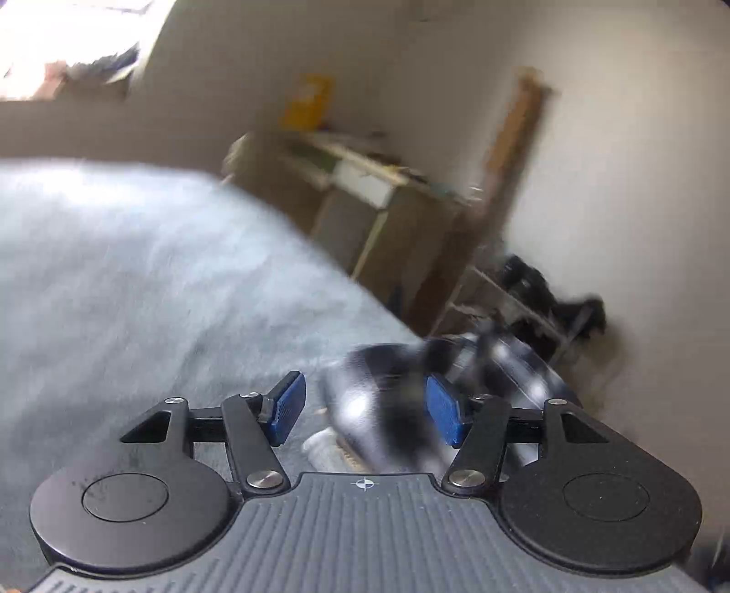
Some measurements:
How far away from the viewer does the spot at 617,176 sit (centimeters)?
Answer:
About 96.8 cm
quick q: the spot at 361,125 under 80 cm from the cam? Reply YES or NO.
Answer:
NO
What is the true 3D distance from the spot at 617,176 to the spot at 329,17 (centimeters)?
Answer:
About 145.5 cm
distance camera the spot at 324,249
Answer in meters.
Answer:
About 1.394 m
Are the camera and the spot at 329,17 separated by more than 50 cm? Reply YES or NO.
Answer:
YES
